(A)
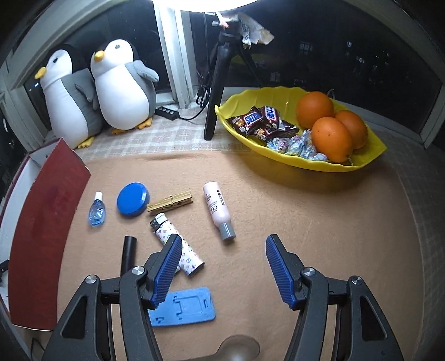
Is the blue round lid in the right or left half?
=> Left.
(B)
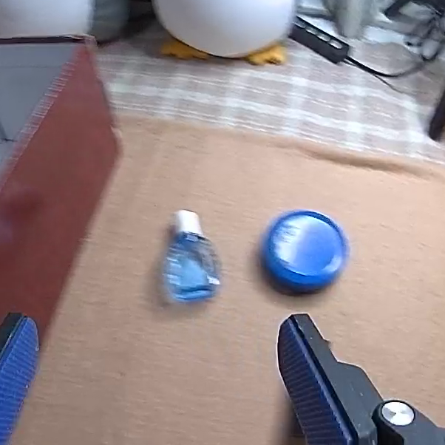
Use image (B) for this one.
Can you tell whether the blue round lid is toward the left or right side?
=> Right.
